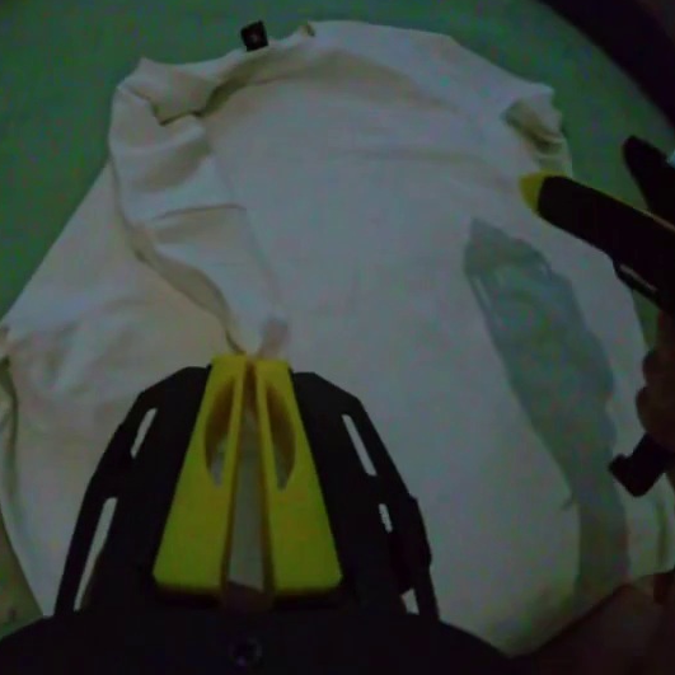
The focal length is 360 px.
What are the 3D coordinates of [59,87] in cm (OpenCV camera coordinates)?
(-40.1, -42.1, 37.4)

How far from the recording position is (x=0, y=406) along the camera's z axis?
0.218 m

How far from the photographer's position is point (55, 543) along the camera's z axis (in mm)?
209

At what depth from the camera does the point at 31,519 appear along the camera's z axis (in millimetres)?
214

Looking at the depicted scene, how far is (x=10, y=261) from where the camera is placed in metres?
0.275

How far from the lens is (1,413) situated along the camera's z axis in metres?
0.219

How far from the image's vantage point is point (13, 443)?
224mm

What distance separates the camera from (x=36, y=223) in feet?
0.976

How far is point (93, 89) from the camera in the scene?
378 mm

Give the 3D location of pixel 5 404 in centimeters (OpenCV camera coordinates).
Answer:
(-29.0, 5.3, 22.1)

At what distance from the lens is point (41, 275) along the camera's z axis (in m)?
0.269
